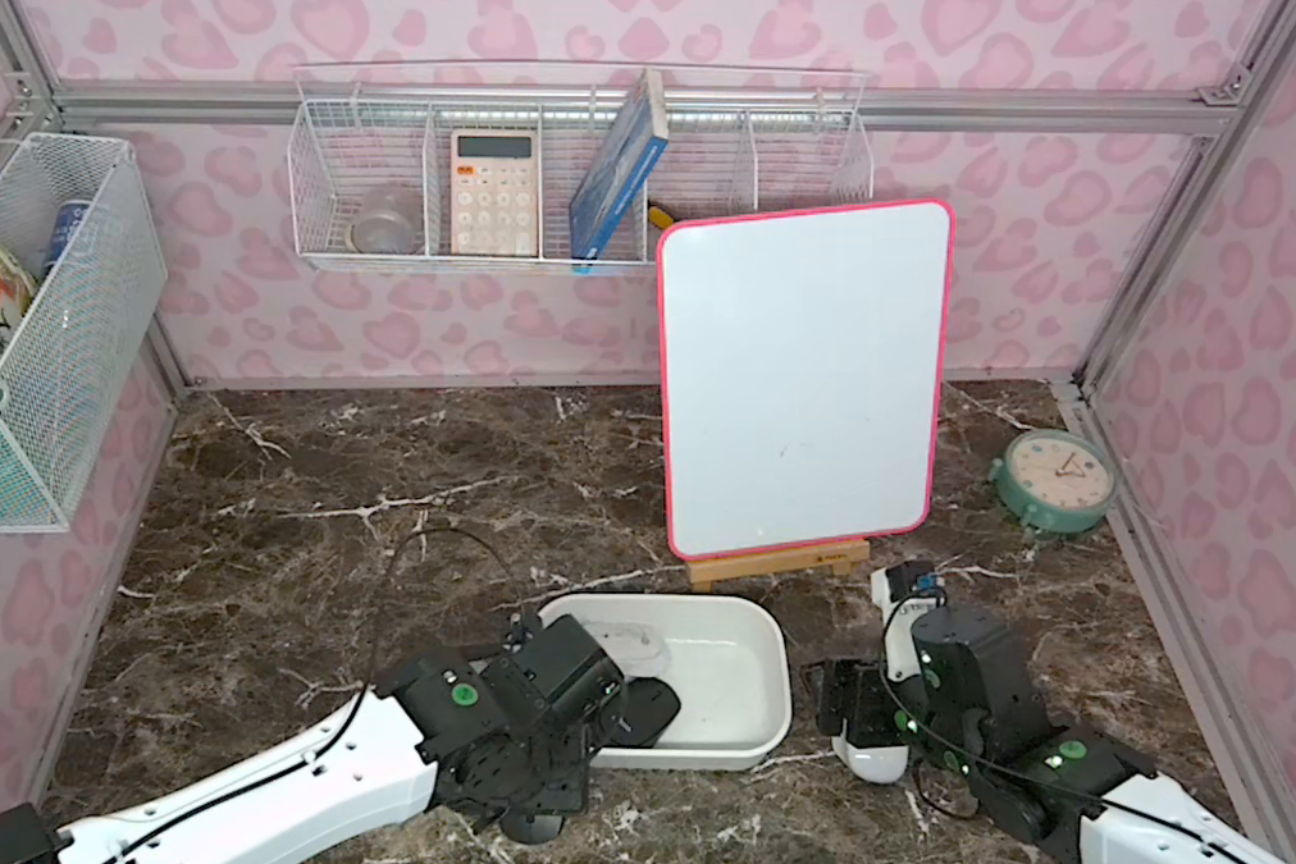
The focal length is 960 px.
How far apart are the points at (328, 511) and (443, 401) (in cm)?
21.1
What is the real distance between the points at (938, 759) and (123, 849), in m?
0.53
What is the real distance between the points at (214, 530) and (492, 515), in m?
0.32
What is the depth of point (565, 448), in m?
1.17
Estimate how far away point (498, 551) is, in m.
1.07
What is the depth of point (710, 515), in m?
0.97
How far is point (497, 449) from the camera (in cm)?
116.6
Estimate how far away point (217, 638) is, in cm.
100.6
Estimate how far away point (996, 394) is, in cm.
121.7
